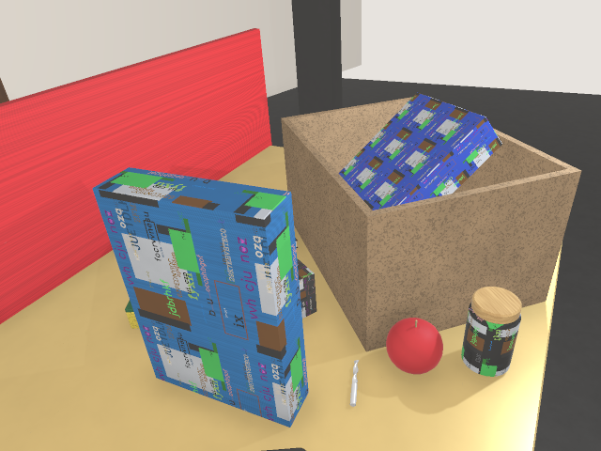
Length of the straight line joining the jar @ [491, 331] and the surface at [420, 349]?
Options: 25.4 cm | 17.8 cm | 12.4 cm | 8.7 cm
8.7 cm

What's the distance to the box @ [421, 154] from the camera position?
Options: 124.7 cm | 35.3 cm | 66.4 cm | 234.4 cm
66.4 cm

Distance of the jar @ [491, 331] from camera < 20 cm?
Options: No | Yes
No

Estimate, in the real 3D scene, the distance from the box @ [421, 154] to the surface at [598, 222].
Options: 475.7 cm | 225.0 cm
225.0 cm

